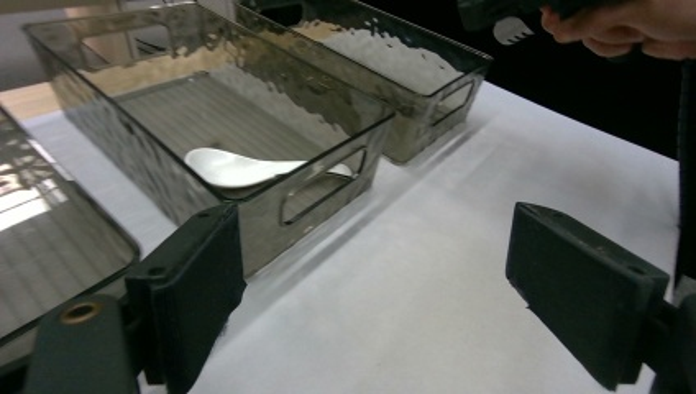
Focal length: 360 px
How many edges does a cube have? Twelve edges
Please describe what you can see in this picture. Beyond my open dark jaws, there are smoky see-through bins on a white surface, one with a white spoon in it, and someone's hand holding a dark object at the top right.
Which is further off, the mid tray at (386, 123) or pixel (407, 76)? Pixel (407, 76)
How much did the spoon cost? I can't tell what the spoon cost from a photo.
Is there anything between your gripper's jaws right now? No, my jaws are open and aren't holding anything.
